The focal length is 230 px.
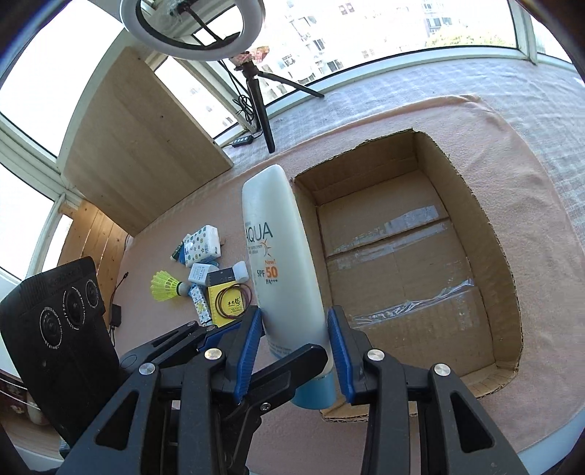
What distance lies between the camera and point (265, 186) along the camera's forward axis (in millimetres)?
122

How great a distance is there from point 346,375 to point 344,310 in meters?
0.165

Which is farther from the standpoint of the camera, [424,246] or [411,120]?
[411,120]

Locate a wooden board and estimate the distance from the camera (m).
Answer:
(139, 146), 0.417 m

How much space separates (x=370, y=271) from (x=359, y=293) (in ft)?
0.085

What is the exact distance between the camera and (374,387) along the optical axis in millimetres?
64

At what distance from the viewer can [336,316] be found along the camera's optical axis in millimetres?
106

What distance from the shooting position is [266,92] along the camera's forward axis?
0.463 meters

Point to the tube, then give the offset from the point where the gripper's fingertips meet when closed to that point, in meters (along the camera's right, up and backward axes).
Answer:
[282, 256], offset (-0.007, 0.035, 0.016)

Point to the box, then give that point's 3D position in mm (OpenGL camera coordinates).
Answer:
(486, 234), at (159, 16, -135)

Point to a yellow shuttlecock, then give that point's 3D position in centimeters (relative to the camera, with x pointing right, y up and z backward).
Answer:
[166,285], at (-23.6, -5.9, -37.1)

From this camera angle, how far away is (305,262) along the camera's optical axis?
0.368 feet

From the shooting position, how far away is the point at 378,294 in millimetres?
219

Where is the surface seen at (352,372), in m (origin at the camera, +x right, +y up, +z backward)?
(0.021, -0.042, -0.071)

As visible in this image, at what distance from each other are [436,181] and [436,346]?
17.7 centimetres

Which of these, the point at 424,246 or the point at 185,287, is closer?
the point at 424,246

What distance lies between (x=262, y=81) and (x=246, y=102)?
3.33 inches

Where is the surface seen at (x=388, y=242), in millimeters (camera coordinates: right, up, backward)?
(104, 13, -233)

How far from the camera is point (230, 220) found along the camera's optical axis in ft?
1.314

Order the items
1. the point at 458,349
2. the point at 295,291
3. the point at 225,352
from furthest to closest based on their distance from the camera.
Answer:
the point at 458,349 > the point at 295,291 > the point at 225,352

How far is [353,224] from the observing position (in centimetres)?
26.5
